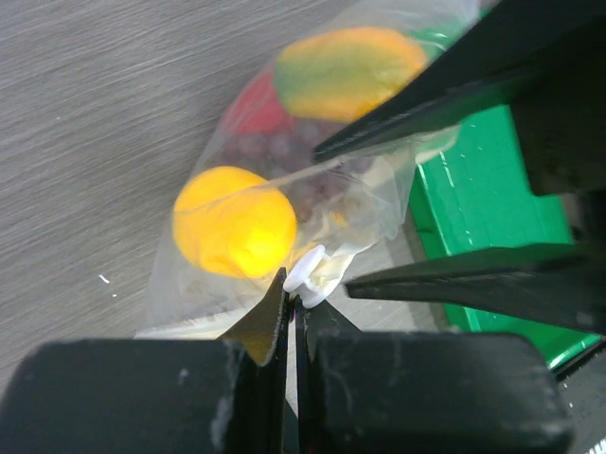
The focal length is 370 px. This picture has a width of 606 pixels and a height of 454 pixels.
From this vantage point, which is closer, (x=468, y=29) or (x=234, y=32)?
(x=468, y=29)

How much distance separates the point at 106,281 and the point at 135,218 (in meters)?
0.062

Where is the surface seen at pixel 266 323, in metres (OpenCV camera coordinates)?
(-0.009, 0.023, 0.090)

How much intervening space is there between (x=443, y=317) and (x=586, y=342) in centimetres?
15.4

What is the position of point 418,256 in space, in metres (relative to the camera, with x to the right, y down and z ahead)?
(0.127, 0.031, 0.414)

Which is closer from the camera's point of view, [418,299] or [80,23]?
[418,299]

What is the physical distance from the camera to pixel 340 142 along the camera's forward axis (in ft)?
0.408

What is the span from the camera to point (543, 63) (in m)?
0.091

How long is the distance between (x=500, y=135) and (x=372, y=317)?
0.261 metres

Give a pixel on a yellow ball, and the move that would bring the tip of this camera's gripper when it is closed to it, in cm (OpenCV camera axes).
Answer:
(235, 222), offset (-3.5, -2.2, 6.1)

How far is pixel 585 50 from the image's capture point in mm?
96

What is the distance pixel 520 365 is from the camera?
3.3 cm

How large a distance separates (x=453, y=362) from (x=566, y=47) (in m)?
0.090

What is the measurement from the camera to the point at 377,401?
30mm

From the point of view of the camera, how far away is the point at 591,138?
0.345ft

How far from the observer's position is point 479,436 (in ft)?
0.095

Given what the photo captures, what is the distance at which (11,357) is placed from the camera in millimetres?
317

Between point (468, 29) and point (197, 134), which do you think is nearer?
point (468, 29)
